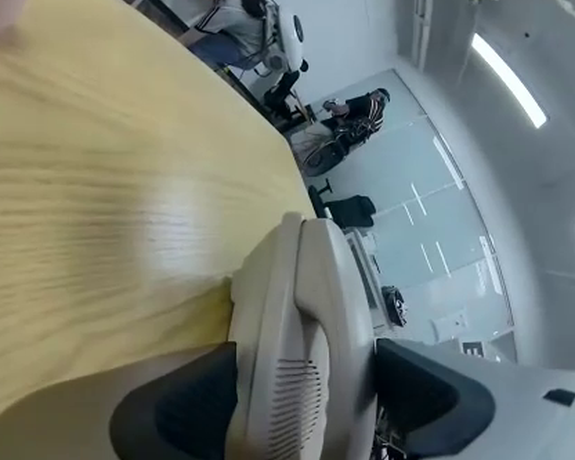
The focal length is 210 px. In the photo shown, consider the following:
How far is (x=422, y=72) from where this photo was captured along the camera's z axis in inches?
104.95

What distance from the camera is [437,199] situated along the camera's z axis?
8.050ft

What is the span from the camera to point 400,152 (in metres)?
2.733

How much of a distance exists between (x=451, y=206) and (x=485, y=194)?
0.580 m

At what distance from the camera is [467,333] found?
2.052 metres

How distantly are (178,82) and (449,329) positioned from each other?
3.410m

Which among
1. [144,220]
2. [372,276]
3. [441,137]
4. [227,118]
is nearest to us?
[144,220]

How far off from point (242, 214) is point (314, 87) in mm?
3839

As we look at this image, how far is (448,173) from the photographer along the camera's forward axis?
95.10 inches

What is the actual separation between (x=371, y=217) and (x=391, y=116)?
5.591 feet

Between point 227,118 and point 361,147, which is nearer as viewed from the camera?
point 227,118

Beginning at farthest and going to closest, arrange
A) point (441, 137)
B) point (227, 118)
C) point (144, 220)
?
point (441, 137) → point (227, 118) → point (144, 220)

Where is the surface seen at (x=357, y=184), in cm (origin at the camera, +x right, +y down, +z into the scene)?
(101.9, -68.8, 295.0)

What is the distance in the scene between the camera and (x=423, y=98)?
2.638 meters

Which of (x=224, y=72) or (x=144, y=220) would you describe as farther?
(x=224, y=72)

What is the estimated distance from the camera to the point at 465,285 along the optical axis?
217.0 cm

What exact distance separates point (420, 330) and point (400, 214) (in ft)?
5.487

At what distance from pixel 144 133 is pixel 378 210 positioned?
9.811ft

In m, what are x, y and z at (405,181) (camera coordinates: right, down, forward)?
(1.659, -0.714, 2.662)

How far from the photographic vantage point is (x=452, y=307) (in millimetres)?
2201

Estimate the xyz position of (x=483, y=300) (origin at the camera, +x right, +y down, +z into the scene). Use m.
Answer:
(2.635, 0.932, 2.029)

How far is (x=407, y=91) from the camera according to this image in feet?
9.050
